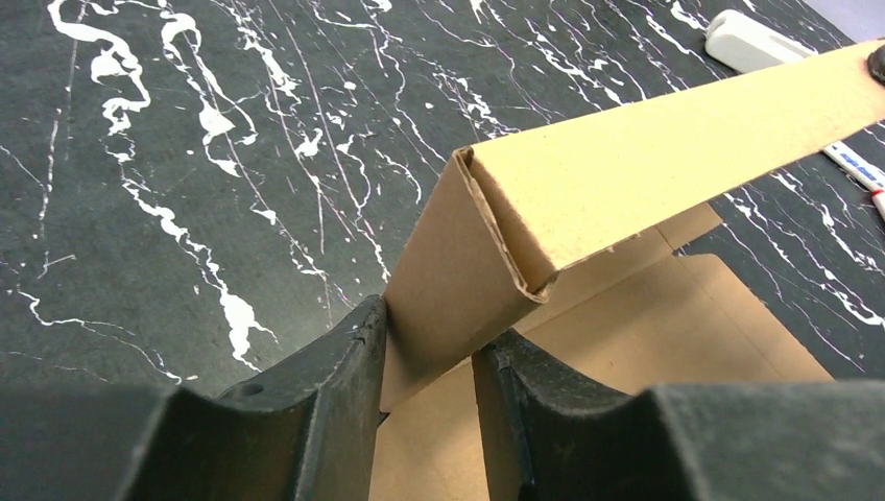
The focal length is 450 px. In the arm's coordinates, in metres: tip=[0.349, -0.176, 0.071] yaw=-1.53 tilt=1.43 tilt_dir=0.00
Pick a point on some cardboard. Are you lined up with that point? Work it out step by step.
Cardboard: pixel (564, 187)
Where the gripper would land if lowered straight down: (427, 308)
Error right in the picture: about 0.009 m
Error up in the picture: about -0.005 m (measured parallel to the ground, though from here the point appears above the landing spot)
Picture right, in the arm's axes = (cos(yaw), sin(yaw)) = (cos(-1.53), sin(-1.53)) = (0.041, -0.999)
Picture up, in the arm's axes = (-sin(yaw), cos(yaw)) = (0.999, 0.041)
Move = error right * picture right + error up * picture up = 0.009 * (0.041, -0.999) + (-0.005) * (0.999, 0.041) = (-0.005, -0.009) m
Target = tip + move = (0.349, -0.176) + (-0.005, -0.009) = (0.344, -0.185) m
Distance to move = sqrt((-0.005)^2 + (-0.009)^2) = 0.010 m
Lined up (within 0.02 m)? 0.010 < 0.02, so yes
